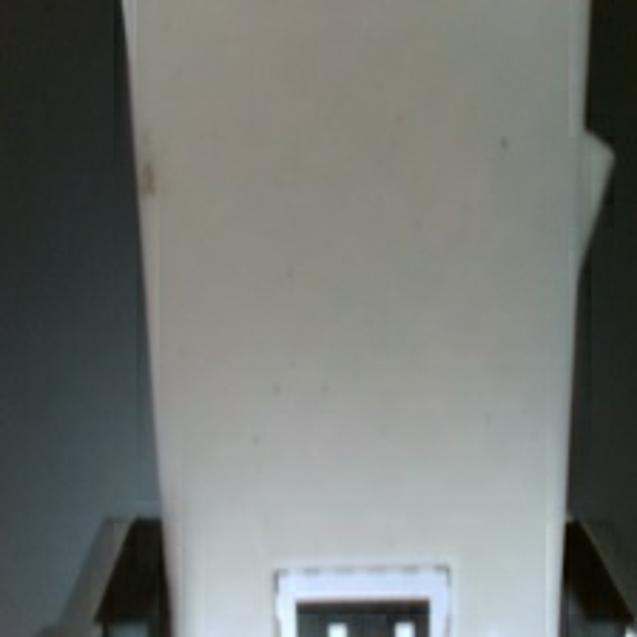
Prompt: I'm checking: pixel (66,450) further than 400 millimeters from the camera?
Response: Nope.

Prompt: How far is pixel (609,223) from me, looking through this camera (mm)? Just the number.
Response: 218

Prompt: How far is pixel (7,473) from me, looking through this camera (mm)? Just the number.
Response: 242

